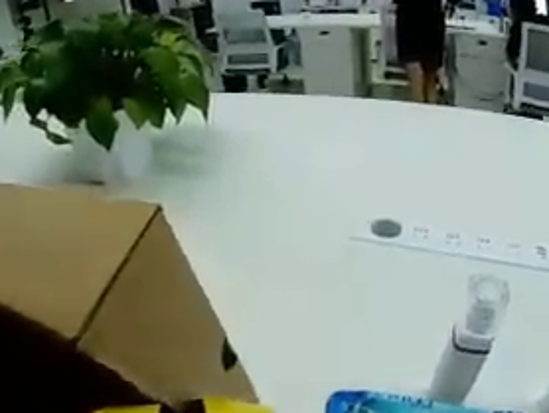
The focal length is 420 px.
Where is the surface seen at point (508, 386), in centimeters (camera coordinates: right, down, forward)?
(21.0, 14.7, 29.3)

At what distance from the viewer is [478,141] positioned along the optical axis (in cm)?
75.0

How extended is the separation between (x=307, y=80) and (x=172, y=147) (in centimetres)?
251.5

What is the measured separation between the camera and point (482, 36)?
2452mm

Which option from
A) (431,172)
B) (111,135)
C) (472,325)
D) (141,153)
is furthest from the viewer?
(141,153)

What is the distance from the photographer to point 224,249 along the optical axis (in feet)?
1.60

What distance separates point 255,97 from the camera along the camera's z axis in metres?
1.08

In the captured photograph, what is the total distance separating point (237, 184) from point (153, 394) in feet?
1.81

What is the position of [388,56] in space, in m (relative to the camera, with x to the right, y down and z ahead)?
(0.905, -1.122, 2.958)

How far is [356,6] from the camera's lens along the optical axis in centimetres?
484.7

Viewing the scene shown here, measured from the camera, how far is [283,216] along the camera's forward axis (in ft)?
1.80

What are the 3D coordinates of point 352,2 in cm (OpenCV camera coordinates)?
(110.8, -256.7, 484.2)

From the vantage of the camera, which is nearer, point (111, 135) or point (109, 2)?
point (111, 135)

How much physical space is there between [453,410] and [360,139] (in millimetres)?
591

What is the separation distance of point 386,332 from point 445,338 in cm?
5.8

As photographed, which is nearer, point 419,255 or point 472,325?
point 472,325

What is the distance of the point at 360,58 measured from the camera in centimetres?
308.6

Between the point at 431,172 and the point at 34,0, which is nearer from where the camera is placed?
the point at 431,172

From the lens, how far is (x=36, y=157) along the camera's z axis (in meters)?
0.83

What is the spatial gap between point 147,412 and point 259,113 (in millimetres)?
898

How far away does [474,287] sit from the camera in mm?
238

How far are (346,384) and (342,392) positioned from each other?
58 millimetres

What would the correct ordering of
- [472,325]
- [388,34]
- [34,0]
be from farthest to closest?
1. [34,0]
2. [388,34]
3. [472,325]
